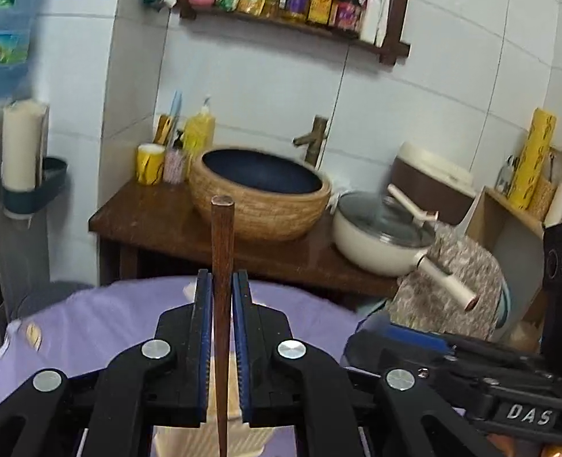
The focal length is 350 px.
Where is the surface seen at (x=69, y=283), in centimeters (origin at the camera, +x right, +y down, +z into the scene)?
(-63.4, 18.5, 93.3)

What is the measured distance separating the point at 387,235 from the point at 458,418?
0.792 m

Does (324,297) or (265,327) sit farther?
(324,297)

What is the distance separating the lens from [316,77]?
1.081 meters

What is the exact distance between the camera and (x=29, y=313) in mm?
774

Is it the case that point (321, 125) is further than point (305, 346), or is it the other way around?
point (321, 125)

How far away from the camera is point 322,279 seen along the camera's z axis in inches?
33.45

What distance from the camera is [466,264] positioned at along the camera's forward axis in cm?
84.9

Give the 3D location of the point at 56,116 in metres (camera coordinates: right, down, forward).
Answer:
(-0.552, -0.271, 0.715)

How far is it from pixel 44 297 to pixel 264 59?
100.7cm

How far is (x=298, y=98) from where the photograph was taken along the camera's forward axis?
1110 millimetres

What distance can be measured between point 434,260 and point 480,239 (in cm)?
70.8

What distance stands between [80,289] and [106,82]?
0.614m

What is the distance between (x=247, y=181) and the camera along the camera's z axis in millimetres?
1081

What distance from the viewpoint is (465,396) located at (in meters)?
0.120

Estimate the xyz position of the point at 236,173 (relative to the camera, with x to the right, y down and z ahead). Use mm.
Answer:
(-136, -168, 1067)

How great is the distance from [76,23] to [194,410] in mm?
868

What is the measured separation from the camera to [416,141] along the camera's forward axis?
3.895ft

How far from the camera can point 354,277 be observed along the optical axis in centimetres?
86.3

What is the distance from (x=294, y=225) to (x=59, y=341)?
22.93 inches

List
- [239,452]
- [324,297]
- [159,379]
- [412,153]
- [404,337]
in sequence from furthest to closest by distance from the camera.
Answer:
[412,153] → [324,297] → [239,452] → [404,337] → [159,379]

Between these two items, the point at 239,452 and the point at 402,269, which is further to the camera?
the point at 402,269

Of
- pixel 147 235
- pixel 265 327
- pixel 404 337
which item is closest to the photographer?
pixel 265 327
